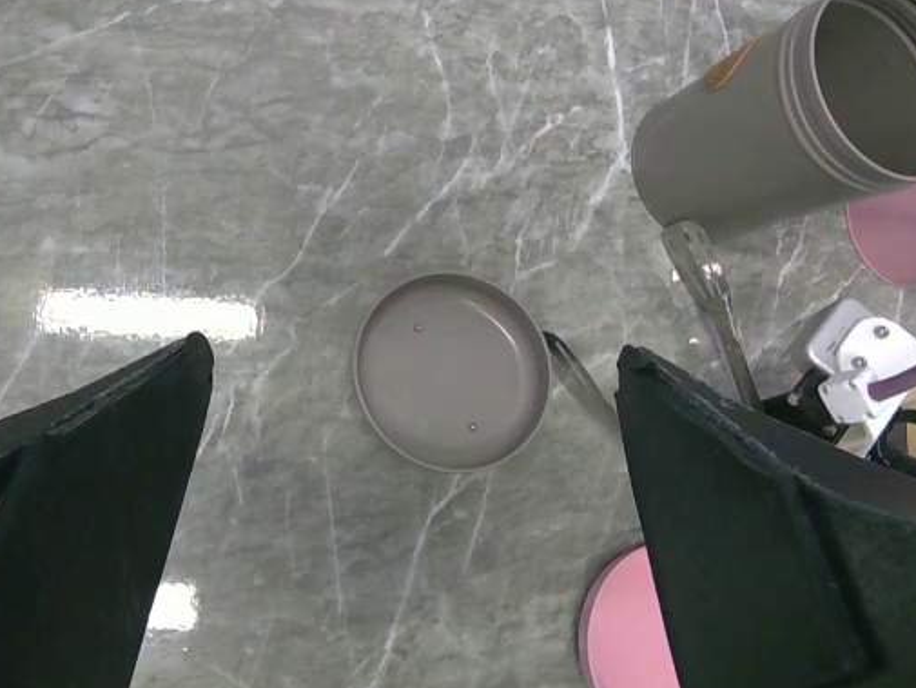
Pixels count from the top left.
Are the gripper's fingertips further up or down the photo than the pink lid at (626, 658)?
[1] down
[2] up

2

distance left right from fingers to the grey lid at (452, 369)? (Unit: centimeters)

Right: 1.1 centimeters

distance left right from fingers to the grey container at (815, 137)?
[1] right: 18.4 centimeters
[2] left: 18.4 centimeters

1

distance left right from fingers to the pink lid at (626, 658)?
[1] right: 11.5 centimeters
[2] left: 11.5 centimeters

1

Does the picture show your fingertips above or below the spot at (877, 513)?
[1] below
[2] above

2

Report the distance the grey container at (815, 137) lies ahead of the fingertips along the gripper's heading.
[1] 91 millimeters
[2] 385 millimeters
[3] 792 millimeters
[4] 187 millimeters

4

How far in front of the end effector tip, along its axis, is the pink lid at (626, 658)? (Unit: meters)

0.009 meters

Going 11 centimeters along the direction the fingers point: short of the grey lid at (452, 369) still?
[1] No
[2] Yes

2

